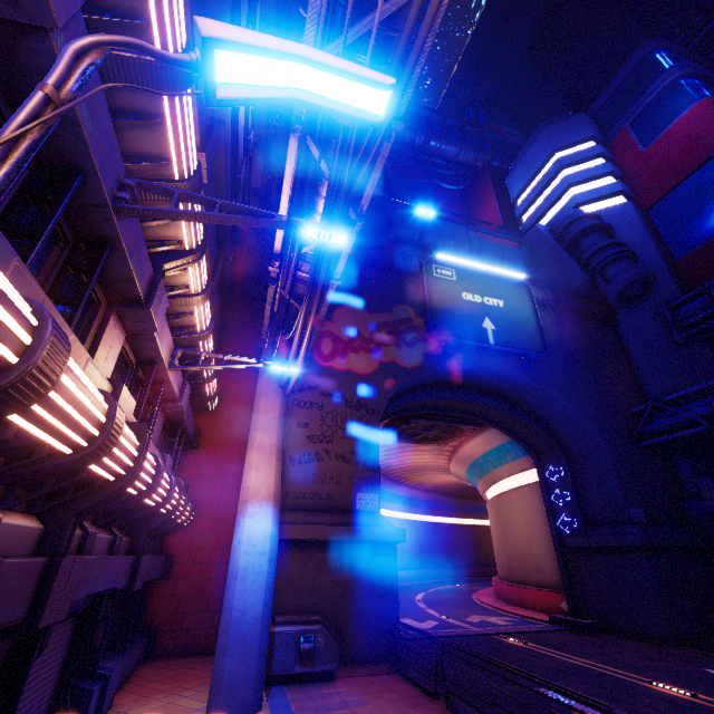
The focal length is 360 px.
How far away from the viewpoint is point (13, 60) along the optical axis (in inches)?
127

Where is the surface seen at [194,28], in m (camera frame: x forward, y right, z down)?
(2.15, -0.98, -1.98)

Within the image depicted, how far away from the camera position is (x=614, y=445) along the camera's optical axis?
19672 mm

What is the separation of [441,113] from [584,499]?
4130cm

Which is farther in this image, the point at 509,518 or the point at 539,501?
the point at 509,518

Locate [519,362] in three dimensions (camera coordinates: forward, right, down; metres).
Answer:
(20.48, 9.31, 0.29)

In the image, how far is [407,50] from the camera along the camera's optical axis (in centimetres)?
855

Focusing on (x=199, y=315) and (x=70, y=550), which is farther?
(x=199, y=315)

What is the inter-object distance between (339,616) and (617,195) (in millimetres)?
35370

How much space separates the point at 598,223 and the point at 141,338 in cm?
2798

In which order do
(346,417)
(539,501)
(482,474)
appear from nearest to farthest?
(346,417), (539,501), (482,474)

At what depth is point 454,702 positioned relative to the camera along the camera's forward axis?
8469mm

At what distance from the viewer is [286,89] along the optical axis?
262 cm

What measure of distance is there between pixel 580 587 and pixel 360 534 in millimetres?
15095

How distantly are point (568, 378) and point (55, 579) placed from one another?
23256mm

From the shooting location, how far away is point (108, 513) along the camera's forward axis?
24.6 ft

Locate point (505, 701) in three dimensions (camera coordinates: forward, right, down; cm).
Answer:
(909, 379, 877)

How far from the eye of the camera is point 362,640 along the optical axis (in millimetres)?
11781

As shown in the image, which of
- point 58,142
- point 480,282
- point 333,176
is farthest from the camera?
point 480,282

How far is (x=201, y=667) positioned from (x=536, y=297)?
24.6 metres

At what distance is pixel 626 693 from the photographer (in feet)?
31.8

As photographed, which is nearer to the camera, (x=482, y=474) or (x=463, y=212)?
(x=482, y=474)

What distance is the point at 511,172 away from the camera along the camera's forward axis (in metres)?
39.3
